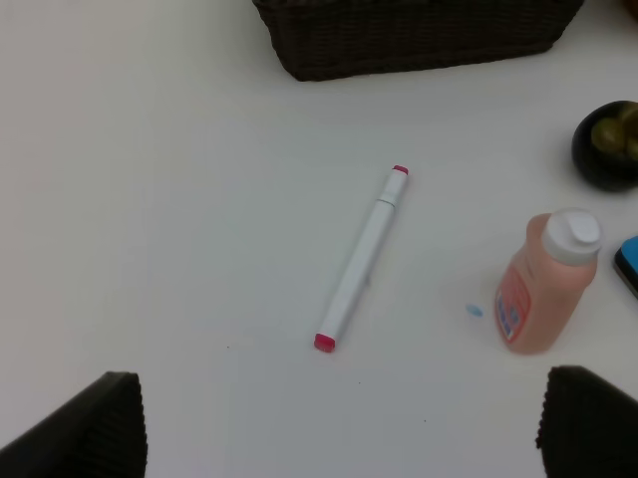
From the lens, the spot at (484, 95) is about 0.49 metres away.
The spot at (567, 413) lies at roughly 0.10 metres from the camera.
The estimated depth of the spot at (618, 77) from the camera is 0.50 metres.
